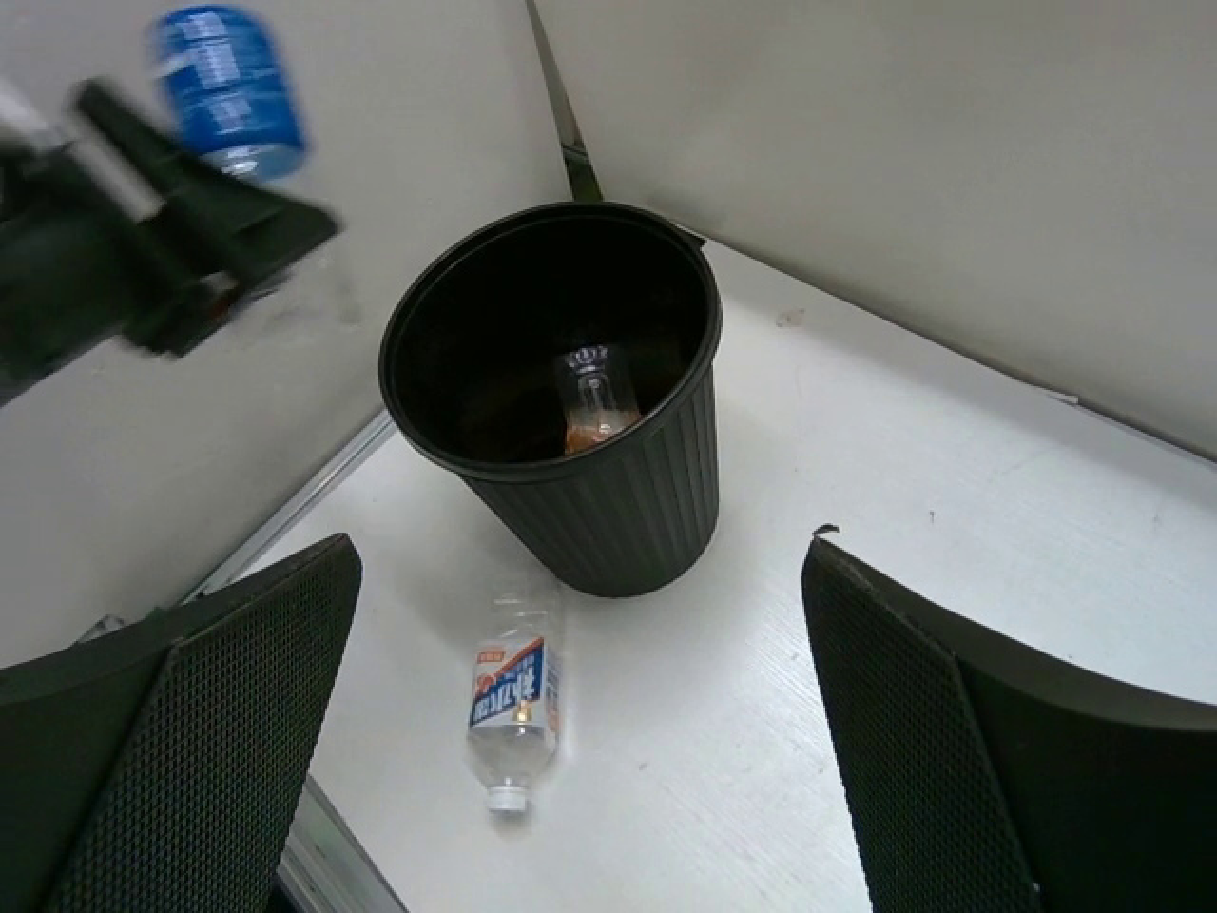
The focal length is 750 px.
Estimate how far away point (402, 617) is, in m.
0.717
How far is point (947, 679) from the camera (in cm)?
8.4
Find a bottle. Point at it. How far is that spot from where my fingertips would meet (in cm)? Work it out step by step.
Where the fingertips would meet: at (577, 551), depth ≈ 14.9 cm
Bottle: at (514, 714), depth ≈ 57.9 cm
Ahead = object depth - fingertip depth = 57.9 - 14.9 = 43.0 cm
Right of the fingertips ≈ -6.7 cm
Down from the fingertips ≈ 17.5 cm
Distance = √(ahead² + right² + down²) = √(43.0² + (-6.7)² + 17.5²) = 46.9 cm
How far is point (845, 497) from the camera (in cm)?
68.2
